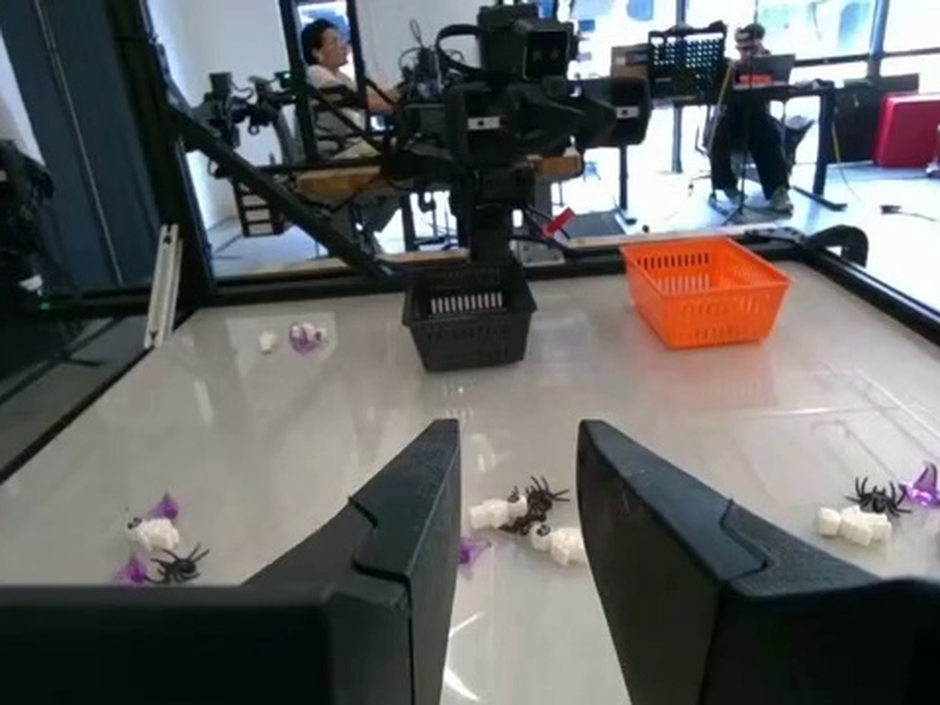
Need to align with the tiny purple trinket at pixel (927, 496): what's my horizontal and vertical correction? Right 24 cm and down 14 cm.
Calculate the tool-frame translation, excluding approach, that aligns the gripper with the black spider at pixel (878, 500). Right 21 cm and down 15 cm.
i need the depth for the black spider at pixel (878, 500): 35 cm.
